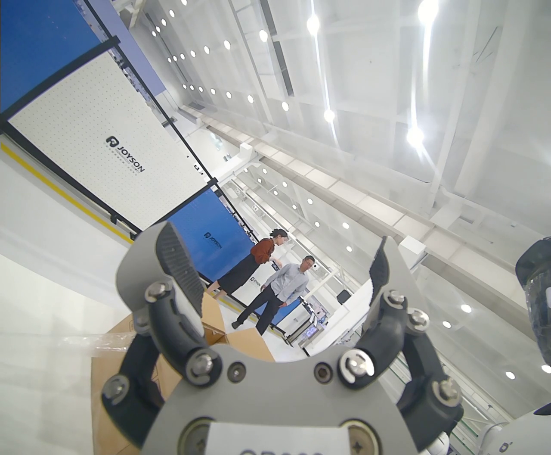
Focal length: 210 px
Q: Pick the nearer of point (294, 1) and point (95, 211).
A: point (95, 211)
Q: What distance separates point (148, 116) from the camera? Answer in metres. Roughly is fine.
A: 1.9
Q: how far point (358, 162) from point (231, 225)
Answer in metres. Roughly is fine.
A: 6.7
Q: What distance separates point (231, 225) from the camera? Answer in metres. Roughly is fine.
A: 3.1
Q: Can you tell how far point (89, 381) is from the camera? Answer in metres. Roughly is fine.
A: 0.4
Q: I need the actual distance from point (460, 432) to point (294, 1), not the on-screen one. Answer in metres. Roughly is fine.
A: 14.2
